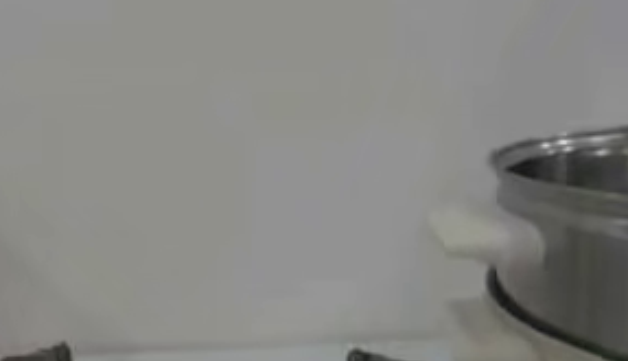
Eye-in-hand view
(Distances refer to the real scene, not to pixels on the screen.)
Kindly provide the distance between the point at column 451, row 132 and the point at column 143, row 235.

31.2 centimetres.

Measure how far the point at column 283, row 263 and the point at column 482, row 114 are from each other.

23.4 centimetres.

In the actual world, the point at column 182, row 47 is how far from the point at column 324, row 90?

14.1 centimetres.

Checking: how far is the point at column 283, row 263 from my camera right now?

71.7 centimetres.

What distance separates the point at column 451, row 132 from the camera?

70.8 centimetres.

